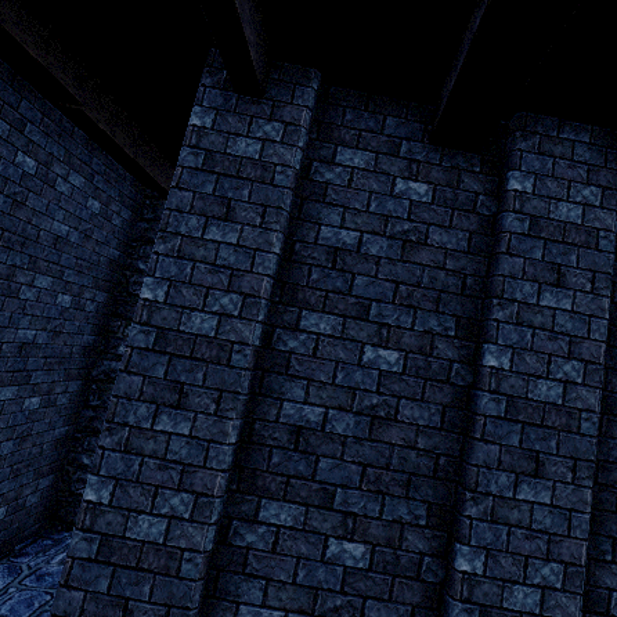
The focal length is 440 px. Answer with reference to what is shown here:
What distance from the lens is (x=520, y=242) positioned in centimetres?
347

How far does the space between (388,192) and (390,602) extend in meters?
3.27

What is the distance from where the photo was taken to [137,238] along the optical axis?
852 cm

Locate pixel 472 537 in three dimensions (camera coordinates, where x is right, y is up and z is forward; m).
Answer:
(1.23, -1.69, 3.26)

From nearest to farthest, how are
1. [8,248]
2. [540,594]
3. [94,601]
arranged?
1. [540,594]
2. [94,601]
3. [8,248]

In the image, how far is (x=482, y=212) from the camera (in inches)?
147

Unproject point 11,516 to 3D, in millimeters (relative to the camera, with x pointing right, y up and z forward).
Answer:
(-4177, -2940, 7070)

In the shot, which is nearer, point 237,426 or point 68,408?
point 237,426

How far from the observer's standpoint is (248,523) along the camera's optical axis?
11.8ft

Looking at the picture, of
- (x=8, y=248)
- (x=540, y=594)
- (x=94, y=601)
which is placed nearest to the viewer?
(x=540, y=594)

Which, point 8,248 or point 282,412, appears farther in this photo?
point 8,248

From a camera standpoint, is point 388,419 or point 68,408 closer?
point 388,419

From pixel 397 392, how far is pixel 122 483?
2156 mm

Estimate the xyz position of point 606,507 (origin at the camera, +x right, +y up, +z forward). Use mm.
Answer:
(2400, -1589, 3394)

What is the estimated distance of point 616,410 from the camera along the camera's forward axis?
11.4ft

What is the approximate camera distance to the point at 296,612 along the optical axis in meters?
3.49

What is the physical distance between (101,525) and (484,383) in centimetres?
300

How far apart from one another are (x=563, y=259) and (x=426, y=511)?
91.3 inches

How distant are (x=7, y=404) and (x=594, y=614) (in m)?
6.94

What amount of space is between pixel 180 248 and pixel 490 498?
3082 mm

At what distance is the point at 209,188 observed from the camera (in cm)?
370

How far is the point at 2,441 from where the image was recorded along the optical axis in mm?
6486

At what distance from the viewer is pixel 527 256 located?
3458 millimetres
